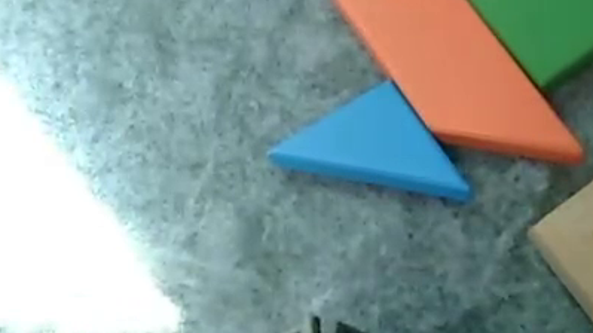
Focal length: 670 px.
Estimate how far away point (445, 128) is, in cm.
13.9
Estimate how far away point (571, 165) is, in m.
0.14
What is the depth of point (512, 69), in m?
0.14
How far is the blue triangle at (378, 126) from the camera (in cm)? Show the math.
True span ≈ 2.2 cm
Edges: (368, 183), (386, 82)
Span in pixels = √((386 - 368)² + (183 - 82)²) = 103 px
Depth = focal length × true span / span in pixels = 670 × 2.2 / 103 = 14.3 cm
